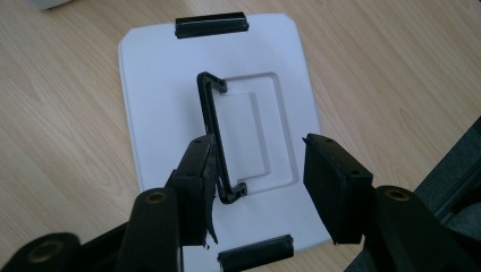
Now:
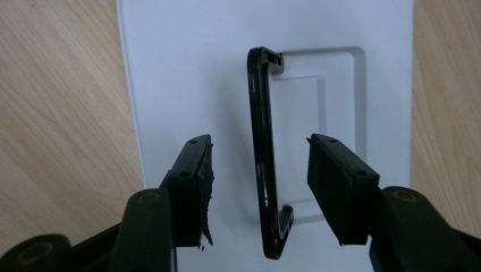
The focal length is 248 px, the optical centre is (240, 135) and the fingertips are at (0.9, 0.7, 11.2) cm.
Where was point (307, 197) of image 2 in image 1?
[254, 175]
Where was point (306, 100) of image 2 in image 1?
[245, 108]
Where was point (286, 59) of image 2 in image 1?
[228, 83]
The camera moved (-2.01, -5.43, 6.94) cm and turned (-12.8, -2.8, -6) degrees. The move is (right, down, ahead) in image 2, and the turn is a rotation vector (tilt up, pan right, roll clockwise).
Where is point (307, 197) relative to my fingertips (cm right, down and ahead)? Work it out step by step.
Match in image 1: (254, 175)
Lens distortion: small
Without the rotation = (254, 175) rotated by (12.8, 2.8, 6) degrees = (265, 121)
Parallax in y = 121 - 197 = -76 px
Pixels from centre = 121 - 135 = -14 px
Depth = (focal length · move down - pixels from centre · move ahead) / parallax = (248 · (-5.43) - (-14) · 6.94) / (-76) = (-1346.64 - (-97.16)) / (-76) = -1249.48 / (-76) = 16.4 cm
Right of the camera = (x - centre x) · depth / focal length = (307 - 240) · 16.4 / 248 = 4.4 cm
Down from the camera = (y - centre y) · depth / focal length = (197 - 135) · 16.4 / 248 = 4.1 cm
From the fingertips = (right, down, depth) - fingertips = (4.4, 4.1, 16.4) - (0.9, 0.7, 11.2) = (3.5, 3.4, 5.2) cm
Would the fingertips close on that exact spot? no
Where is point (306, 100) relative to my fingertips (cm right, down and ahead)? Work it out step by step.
Match in image 1: (245, 108)
Lens distortion: small
Without the rotation = (245, 108) rotated by (12.8, 2.8, 6) degrees = (264, 51)
Parallax in y = 51 - 100 = -49 px
Pixels from centre = 51 - 135 = -84 px
Depth = (focal length · move down - pixels from centre · move ahead) / parallax = (248 · (-5.43) - (-84) · 6.94) / (-49) = (-1346.64 - (-582.96)) / (-49) = -763.68 / (-49) = 15.6 cm
Right of the camera = (x - centre x) · depth / focal length = (306 - 240) · 15.6 / 248 = 4.2 cm
Down from the camera = (y - centre y) · depth / focal length = (100 - 135) · 15.6 / 248 = -2.2 cm
From the fingertips = (right, down, depth) - fingertips = (4.2, -2.2, 15.6) - (0.9, 0.7, 11.2) = (3.3, -2.9, 4.4) cm
Would the fingertips close on that exact spot? no
